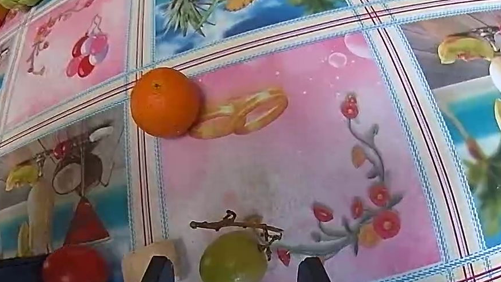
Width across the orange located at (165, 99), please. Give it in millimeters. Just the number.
36
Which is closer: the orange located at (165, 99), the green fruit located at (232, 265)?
green fruit
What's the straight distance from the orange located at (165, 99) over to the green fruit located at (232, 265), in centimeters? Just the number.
8.3
